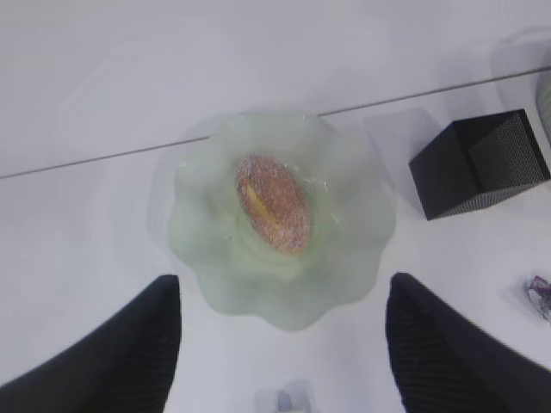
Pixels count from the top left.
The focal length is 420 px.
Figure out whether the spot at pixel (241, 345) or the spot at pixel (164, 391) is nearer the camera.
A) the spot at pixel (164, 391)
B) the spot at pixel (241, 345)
A

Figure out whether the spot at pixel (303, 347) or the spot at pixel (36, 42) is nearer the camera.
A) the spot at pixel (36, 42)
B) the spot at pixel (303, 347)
B

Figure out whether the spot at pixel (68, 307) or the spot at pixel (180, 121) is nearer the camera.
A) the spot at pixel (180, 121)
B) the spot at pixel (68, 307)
B

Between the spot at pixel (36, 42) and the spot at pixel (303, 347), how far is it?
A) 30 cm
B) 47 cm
B

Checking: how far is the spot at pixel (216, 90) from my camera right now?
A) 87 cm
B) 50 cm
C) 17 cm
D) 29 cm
B

